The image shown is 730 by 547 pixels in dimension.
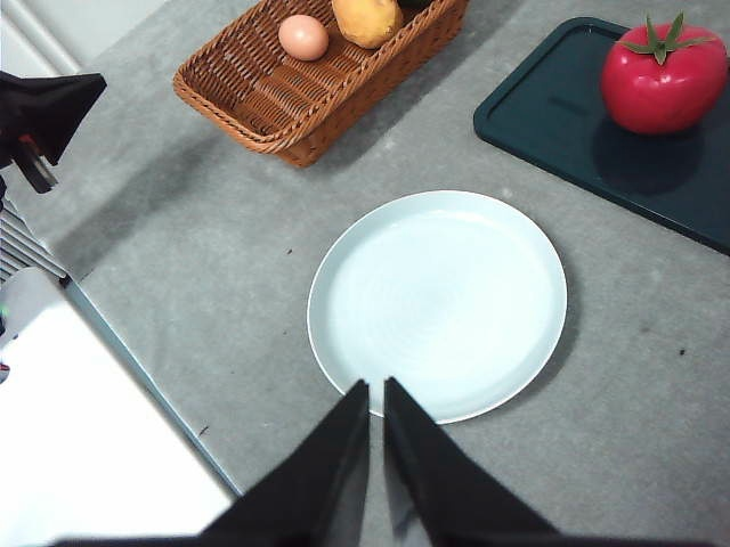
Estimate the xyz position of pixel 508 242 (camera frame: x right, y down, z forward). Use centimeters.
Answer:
(10.1, -2.2, 38.6)

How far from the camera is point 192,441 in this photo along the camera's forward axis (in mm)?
391

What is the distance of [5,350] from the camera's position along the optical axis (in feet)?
1.574

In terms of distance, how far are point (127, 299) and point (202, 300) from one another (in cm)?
8.0

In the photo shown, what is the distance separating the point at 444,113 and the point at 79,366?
39.5 cm

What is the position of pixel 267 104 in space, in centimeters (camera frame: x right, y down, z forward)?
(-11.3, -17.8, 54.5)

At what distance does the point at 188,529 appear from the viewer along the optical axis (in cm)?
35.0

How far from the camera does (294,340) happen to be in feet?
1.317

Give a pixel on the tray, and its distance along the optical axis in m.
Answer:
[559,113], 0.436 m

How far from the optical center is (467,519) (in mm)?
69

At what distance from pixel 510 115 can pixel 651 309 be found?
206 millimetres

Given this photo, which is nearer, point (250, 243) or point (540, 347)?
point (540, 347)

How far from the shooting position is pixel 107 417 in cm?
41.2

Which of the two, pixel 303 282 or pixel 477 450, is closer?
pixel 477 450

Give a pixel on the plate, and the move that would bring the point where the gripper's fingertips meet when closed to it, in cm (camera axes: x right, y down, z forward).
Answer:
(439, 302), offset (4.7, -0.7, 25.5)

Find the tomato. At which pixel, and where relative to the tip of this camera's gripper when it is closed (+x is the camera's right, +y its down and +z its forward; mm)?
(663, 79), offset (196, -161, 228)

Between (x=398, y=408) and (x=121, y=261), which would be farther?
(x=121, y=261)

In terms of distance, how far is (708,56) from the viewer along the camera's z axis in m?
0.346

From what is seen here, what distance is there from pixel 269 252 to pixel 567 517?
0.302m

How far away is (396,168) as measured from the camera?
18.21 inches
